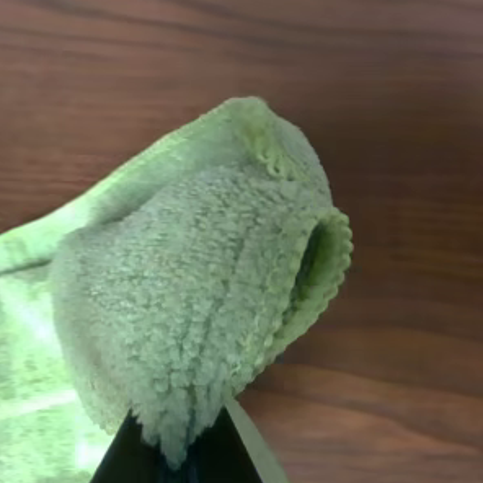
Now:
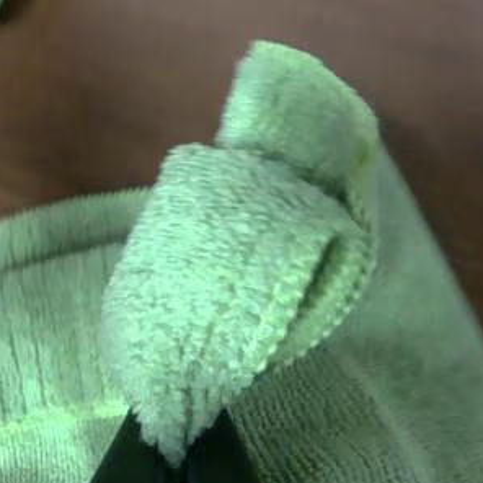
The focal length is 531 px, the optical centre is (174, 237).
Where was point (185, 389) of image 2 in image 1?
moved
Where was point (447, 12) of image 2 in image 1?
[155, 53]
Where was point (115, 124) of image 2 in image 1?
out of view
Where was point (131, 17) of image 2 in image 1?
out of view
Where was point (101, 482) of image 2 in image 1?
on the gripper
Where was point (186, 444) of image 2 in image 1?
on the gripper
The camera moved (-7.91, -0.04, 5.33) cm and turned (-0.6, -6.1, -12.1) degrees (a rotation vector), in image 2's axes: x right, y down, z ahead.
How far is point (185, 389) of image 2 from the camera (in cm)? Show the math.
Same point in image 1: it moved, so can't triangulate
Estimated depth ≈ 7.6 cm
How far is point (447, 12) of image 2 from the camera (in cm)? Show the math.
Same point in image 1: (155, 53)
Lens distortion: small
With the camera's turn undone = (155, 53) rotated by (0.6, 6.1, 12.1) degrees = (251, 52)
Shift in x = 251 - 447 = -196 px
Pixels from centre = 251 - 174 = 77 px
Depth = (focal length × move right - pixels from centre × move ahead) / shift = (531 × (-7.91) - 77 × 5.33) / (-196) = (-4200.21 - 410.41) / (-196) = -4610.62 / (-196) = 23.5 cm
